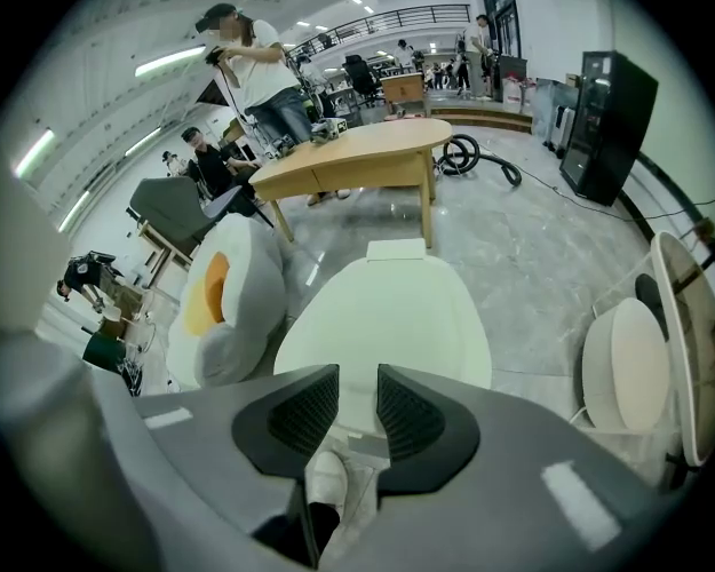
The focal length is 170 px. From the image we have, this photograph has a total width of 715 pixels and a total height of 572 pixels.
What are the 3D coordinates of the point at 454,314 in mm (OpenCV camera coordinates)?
(110, 32, 179)

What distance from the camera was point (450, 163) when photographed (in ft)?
3.402

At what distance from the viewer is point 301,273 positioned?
89.4 cm

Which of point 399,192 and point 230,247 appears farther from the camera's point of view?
point 399,192

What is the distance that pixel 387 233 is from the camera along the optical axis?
870mm

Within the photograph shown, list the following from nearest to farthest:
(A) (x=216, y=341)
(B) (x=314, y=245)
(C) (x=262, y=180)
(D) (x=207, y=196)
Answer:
(A) (x=216, y=341) → (C) (x=262, y=180) → (B) (x=314, y=245) → (D) (x=207, y=196)

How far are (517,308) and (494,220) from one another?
0.490 m

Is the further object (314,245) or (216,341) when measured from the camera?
(314,245)

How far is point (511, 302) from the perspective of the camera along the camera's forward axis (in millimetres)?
519

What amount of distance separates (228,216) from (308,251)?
1.528 ft

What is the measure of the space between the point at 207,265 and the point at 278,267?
50.3 cm

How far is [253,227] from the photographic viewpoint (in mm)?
549

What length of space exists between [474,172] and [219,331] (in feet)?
5.501

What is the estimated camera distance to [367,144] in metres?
0.498

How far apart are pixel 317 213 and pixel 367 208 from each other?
38.1cm

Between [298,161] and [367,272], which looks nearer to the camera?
[367,272]

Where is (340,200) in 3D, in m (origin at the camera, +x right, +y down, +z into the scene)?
(-0.125, -0.620, 1.174)

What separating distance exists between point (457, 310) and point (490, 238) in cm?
75.6

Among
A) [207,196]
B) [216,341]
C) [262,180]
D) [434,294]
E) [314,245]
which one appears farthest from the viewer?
[207,196]

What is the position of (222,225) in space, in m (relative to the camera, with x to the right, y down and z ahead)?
(-0.667, -0.296, 0.700)

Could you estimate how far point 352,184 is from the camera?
1.917 ft

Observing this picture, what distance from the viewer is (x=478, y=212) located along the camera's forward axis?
77.5 centimetres

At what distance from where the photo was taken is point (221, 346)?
434 mm
